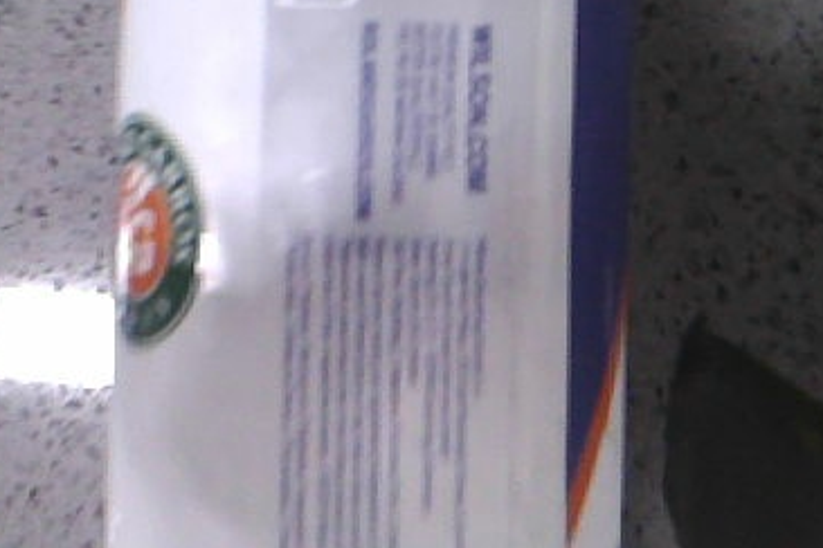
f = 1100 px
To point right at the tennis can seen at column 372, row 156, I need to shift 0.6 centimetres to the right and 3.0 centimetres up.
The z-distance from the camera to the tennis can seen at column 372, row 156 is 10.9 centimetres.
